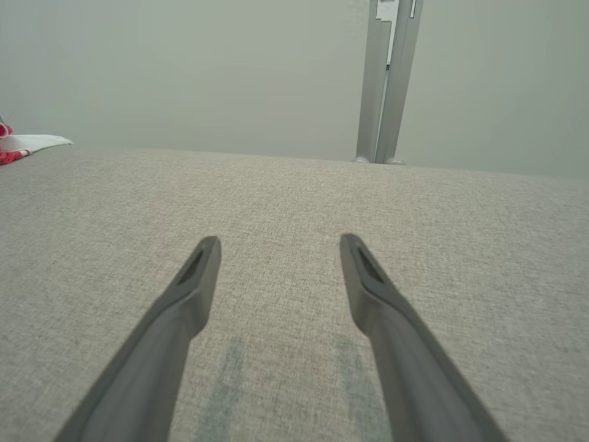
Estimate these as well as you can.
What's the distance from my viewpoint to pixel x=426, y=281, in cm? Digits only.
16.2
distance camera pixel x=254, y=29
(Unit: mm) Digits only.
508
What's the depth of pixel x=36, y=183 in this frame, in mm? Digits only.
266
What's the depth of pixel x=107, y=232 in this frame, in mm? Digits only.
199
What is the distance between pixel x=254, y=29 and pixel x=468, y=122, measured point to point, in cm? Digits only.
39.8
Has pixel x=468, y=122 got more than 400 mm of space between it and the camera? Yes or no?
yes
